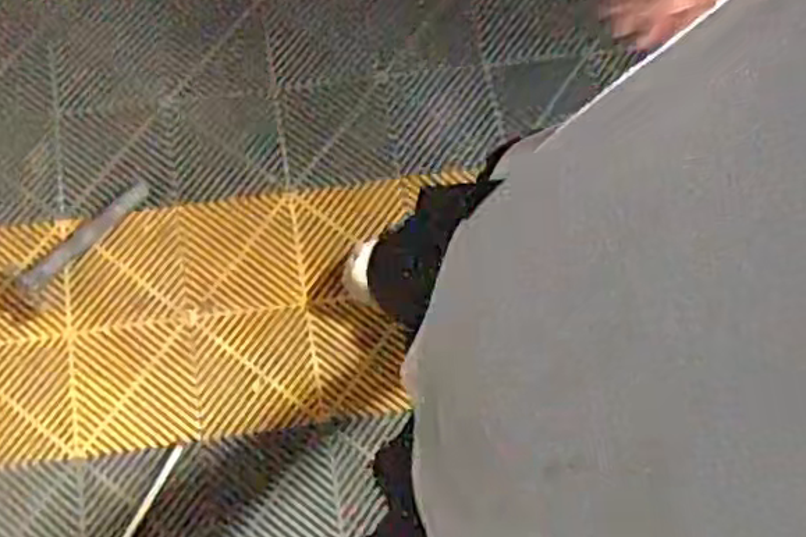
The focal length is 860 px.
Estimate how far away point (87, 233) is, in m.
1.49
